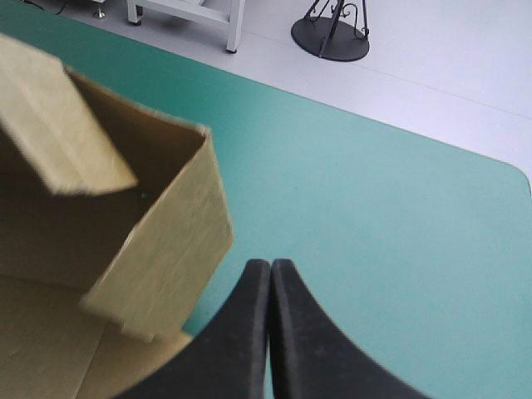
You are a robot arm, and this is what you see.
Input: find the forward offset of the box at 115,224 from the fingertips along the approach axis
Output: 31.5 centimeters.
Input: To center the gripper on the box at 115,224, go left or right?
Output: Left.
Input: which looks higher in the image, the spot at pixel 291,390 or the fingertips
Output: The fingertips.
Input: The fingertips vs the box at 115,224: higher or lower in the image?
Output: Lower.
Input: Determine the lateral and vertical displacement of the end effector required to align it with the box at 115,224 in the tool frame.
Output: Left: 17.2 centimeters / down: 13.9 centimeters.
